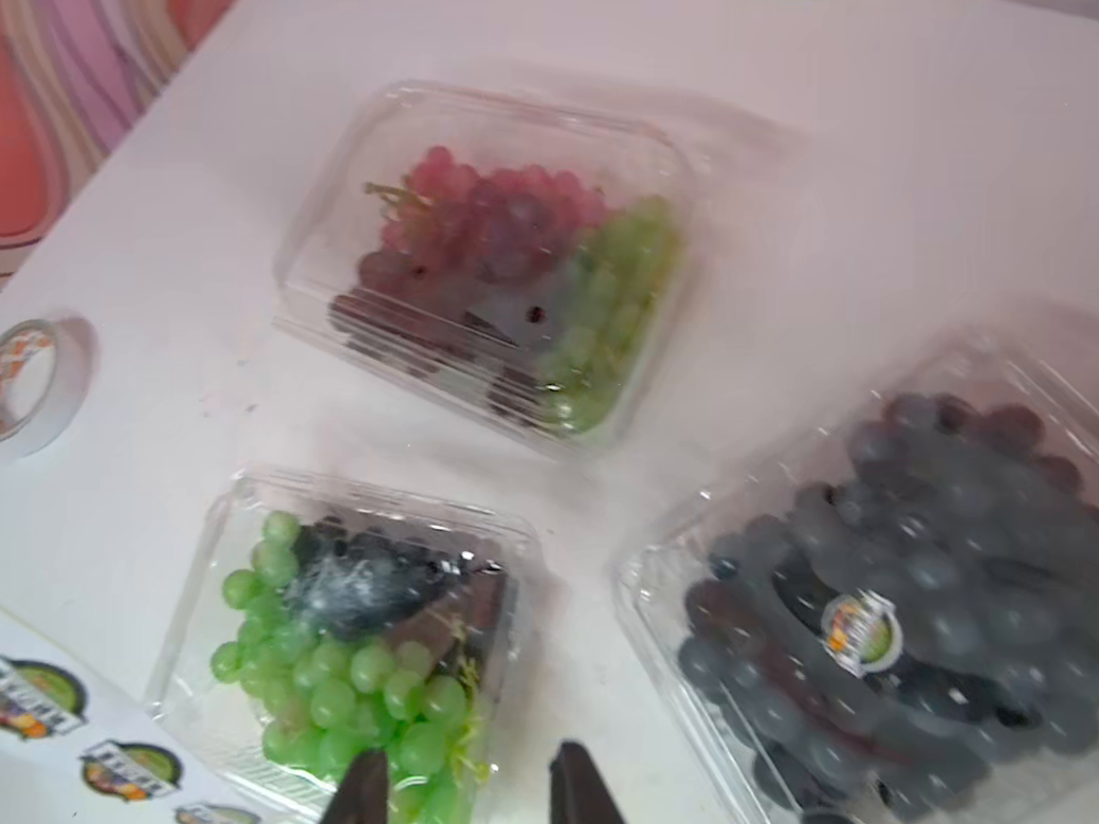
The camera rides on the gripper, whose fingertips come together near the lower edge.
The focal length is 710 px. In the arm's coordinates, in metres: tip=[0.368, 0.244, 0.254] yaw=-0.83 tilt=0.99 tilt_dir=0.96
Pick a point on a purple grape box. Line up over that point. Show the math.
Purple grape box: pixel (953, 626)
Where the gripper would land: (659, 786)
Gap right in the picture ≈ 0.105 m
Gap up in the picture ≈ 0.044 m
Picture right, in the arm's axes = (cos(yaw), sin(yaw)) = (cos(-0.83), sin(-0.83)) = (0.675, -0.738)
Picture up, in the arm's axes = (-sin(yaw), cos(yaw)) = (0.738, 0.675)
Move = gap right * picture right + gap up * picture up = 0.105 * (0.675, -0.738) + 0.044 * (0.738, 0.675) = (0.103, -0.048) m
Goal = tip + move = (0.368, 0.244) + (0.103, -0.048) = (0.471, 0.196) m
Length of the move = sqrt(0.103^2 + (-0.048)^2) = 0.114 m
Lined up to begin with (within 0.02 m)? 0.114 >= 0.02, so no
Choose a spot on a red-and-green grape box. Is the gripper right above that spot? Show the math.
Red-and-green grape box: pixel (493, 262)
Where the gripper would land: (659, 786)
Gap right in the picture ≈ -0.052 m
Gap up in the picture ≈ 0.217 m
Picture right, in the arm's axes = (cos(yaw), sin(yaw)) = (cos(-0.83), sin(-0.83)) = (0.675, -0.738)
Picture up, in the arm's axes = (-sin(yaw), cos(yaw)) = (0.738, 0.675)
Move = gap right * picture right + gap up * picture up = -0.052 * (0.675, -0.738) + 0.217 * (0.738, 0.675) = (0.125, 0.185) m
Goal = tip + move = (0.368, 0.244) + (0.125, 0.185) = (0.493, 0.429) m
Length of the move = sqrt(0.125^2 + 0.185^2) = 0.223 m
Lined up (within 0.02 m)? 0.223 >= 0.02, so no
